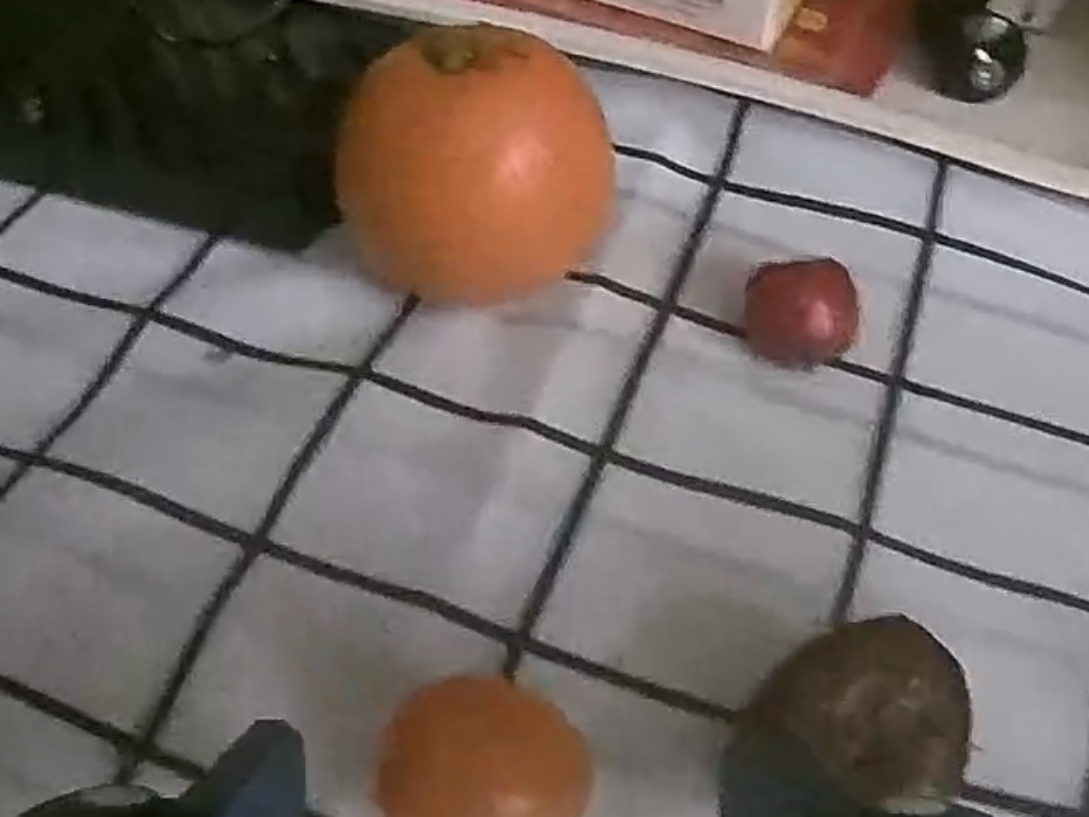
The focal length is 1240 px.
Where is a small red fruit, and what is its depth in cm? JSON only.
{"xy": [799, 319], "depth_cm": 21.8}
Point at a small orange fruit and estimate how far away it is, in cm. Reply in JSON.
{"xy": [489, 773], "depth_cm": 15.6}
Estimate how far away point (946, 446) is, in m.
0.215
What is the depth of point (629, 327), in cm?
23.0
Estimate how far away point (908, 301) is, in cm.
23.6
